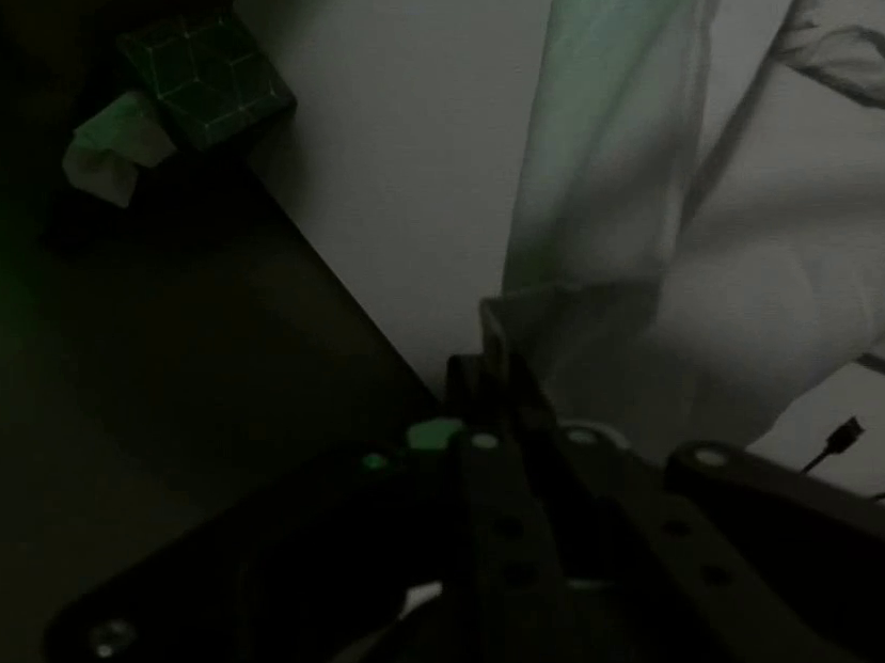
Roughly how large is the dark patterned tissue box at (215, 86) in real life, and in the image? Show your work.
Real size ≈ 11.3 cm
Edge pixels: (167, 19), (247, 130)
Apparent size = √((247 - 167)² + (130 - 19)²) = 137 px
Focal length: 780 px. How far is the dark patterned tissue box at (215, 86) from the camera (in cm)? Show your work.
Depth = focal length · real size / apparent size = 780 · 11.3 / 137 = 64.3 cm
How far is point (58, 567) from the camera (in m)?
0.58
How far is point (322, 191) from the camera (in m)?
0.76
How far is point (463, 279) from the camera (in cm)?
71.7
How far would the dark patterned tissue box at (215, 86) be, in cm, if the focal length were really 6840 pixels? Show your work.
Depth = focal length · real size / apparent size = 6840 · 11.3 / 137 = 564.2 cm
